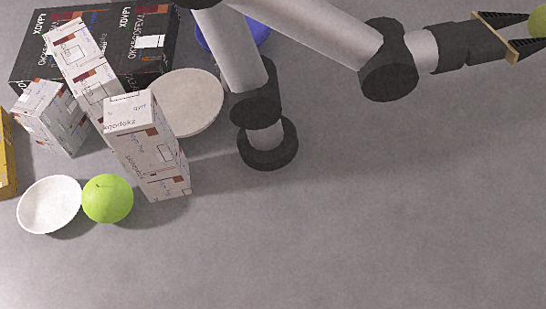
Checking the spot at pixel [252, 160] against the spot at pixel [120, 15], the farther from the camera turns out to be the spot at pixel [120, 15].
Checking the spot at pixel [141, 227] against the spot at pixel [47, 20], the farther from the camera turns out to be the spot at pixel [47, 20].
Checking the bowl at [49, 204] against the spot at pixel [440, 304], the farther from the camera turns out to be the bowl at [49, 204].
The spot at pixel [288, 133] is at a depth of 1.032 m.
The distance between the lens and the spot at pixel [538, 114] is 1.013 m.
